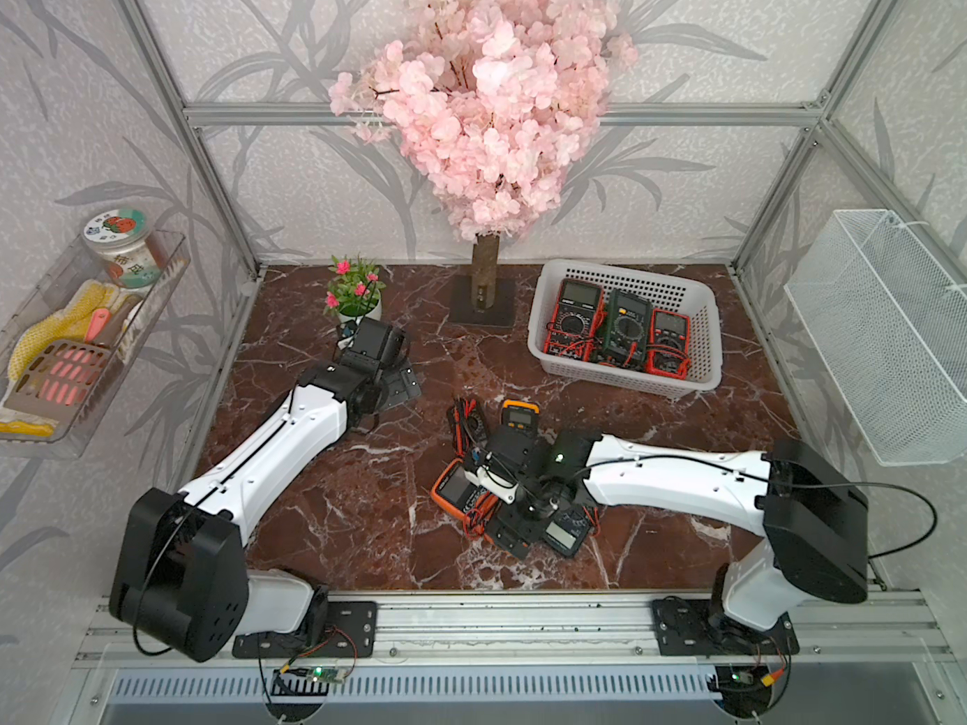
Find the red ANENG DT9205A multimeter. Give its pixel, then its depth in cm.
(575, 329), 100.3 cm
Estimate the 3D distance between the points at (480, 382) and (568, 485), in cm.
47.4
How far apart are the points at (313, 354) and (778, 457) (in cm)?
85.8
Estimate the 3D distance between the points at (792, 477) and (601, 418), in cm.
49.0
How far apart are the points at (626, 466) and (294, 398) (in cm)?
36.4
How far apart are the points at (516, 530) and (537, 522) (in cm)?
3.2
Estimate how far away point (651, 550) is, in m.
0.83
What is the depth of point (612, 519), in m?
0.86
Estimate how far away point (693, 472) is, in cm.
49.9
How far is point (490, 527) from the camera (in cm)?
73.2
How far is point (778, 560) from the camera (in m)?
0.46
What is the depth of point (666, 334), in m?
1.03
